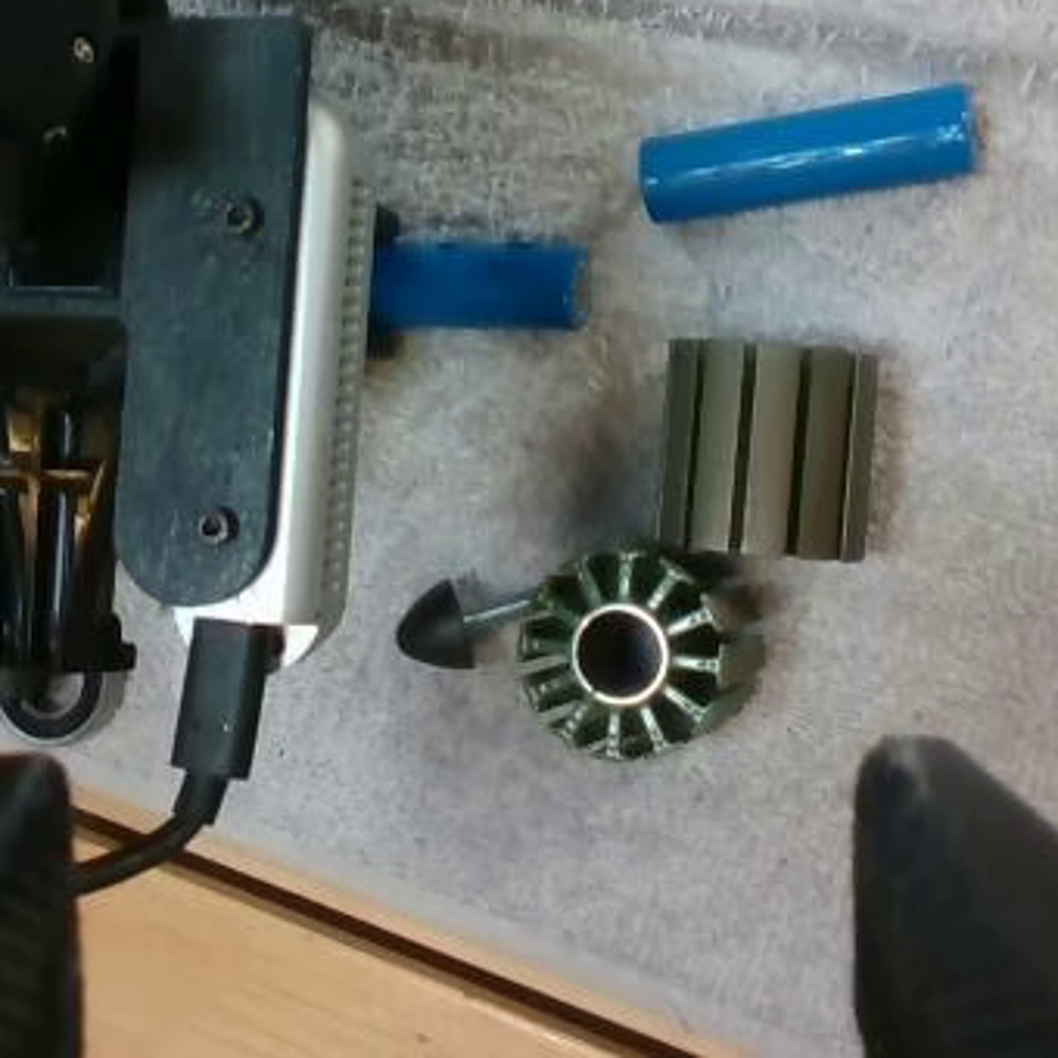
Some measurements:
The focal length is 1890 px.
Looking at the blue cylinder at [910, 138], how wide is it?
In reality, the blue cylinder at [910, 138] is 1.7cm wide.

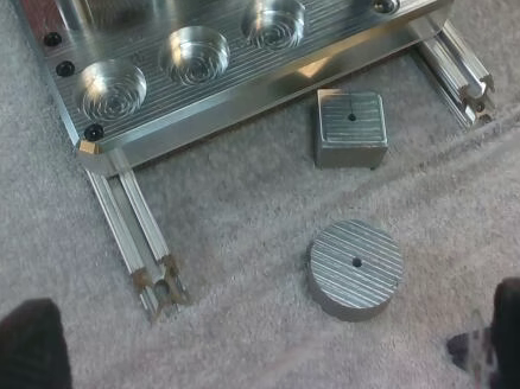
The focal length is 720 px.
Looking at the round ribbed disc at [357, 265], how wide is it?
In reality, the round ribbed disc at [357, 265] is 4.9cm wide.

